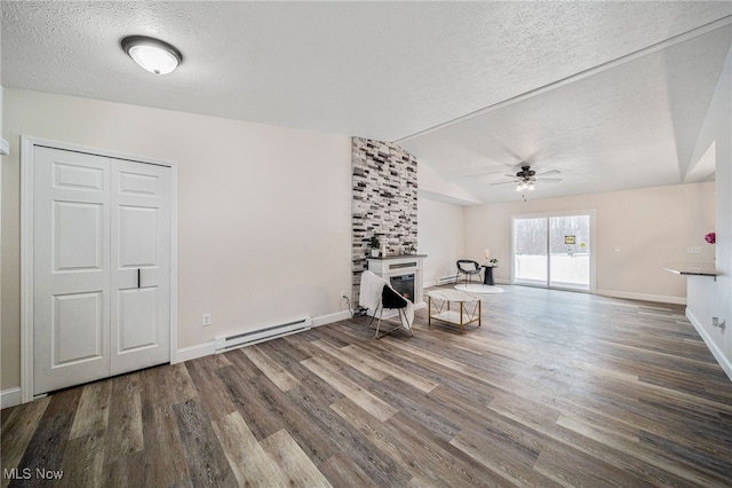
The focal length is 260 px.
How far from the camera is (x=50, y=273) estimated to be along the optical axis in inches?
90.4

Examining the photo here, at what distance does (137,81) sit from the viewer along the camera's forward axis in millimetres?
2295

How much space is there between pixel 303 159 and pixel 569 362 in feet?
13.5

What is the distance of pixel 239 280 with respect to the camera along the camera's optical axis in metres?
3.26

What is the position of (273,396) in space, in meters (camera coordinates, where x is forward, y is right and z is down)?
(2.24, -0.79, 1.32)

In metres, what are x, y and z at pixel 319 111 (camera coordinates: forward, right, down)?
(3.20, -0.57, -1.63)

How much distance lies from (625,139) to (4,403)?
7.77m

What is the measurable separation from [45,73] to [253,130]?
1.69 m

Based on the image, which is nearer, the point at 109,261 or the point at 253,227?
the point at 109,261

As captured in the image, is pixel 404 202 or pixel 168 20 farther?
pixel 404 202

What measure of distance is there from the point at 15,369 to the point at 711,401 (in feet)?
18.7

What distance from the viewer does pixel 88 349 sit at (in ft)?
8.02

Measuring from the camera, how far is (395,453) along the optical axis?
1.63m

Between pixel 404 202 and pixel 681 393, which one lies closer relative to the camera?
pixel 681 393

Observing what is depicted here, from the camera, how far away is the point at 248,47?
2010 millimetres

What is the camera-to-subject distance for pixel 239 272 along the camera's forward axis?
10.7 ft

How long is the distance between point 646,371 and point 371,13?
4.04m

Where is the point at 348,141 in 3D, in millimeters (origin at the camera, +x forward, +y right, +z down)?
(4410, -301, -1738)

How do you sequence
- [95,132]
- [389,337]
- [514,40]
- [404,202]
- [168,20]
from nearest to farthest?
1. [168,20]
2. [514,40]
3. [95,132]
4. [389,337]
5. [404,202]

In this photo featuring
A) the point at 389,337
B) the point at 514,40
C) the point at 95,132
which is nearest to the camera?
the point at 514,40

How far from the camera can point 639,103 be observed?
3.23m

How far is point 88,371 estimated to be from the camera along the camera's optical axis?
2445 millimetres

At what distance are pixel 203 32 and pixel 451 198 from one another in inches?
252
